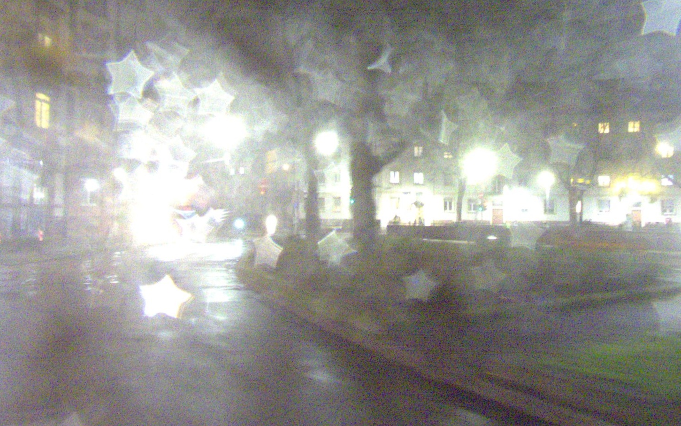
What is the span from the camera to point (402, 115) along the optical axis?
1432 cm

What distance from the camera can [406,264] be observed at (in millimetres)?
8530

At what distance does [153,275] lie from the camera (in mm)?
11902

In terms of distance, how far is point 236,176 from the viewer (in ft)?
261

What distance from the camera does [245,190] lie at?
77.6 metres

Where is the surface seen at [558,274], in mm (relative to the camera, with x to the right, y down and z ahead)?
(3442, 941, 7265)

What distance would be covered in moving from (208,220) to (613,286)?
233 ft

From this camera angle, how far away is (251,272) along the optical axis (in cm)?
1143

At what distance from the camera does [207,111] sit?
48.8ft

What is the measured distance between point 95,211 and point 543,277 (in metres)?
27.0

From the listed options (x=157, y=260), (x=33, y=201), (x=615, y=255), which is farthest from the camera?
(x=33, y=201)

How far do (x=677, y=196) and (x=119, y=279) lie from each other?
187 ft

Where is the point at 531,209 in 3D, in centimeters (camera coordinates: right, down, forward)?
(2249, -42, 5417)

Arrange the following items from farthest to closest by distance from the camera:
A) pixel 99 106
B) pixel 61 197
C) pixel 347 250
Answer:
pixel 99 106 → pixel 61 197 → pixel 347 250

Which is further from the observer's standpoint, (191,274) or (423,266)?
(191,274)

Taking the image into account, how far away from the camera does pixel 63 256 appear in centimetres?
1673

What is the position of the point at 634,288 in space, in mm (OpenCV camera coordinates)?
(4913, 1225, 7637)

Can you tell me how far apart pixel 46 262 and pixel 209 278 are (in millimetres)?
7306

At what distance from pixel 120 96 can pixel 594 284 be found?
28.8 meters

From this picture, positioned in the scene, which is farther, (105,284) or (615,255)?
(105,284)

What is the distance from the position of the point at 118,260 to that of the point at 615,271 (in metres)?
14.4

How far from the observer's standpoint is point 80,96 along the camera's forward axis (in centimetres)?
2675

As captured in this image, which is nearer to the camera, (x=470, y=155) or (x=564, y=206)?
(x=470, y=155)
